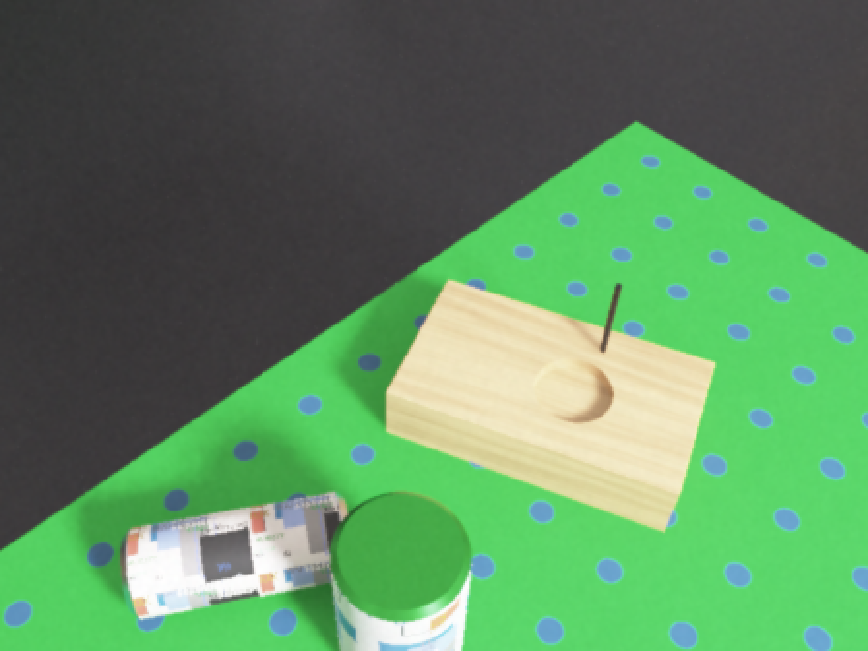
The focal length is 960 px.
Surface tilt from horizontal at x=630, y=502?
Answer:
90 degrees
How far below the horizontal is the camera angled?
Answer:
49 degrees
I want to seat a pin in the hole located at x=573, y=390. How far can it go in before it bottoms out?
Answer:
1.0 centimetres
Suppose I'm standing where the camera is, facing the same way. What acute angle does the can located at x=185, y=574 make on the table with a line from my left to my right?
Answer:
13 degrees
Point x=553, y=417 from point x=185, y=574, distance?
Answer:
25.0 centimetres
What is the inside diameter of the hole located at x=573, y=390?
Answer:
5.4 centimetres
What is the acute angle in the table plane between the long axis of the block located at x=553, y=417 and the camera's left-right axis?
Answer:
22 degrees
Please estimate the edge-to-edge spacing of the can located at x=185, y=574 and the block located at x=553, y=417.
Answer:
7.6 centimetres
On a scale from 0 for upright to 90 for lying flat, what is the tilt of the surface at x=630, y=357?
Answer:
90 degrees
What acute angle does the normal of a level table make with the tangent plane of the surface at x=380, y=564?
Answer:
90 degrees
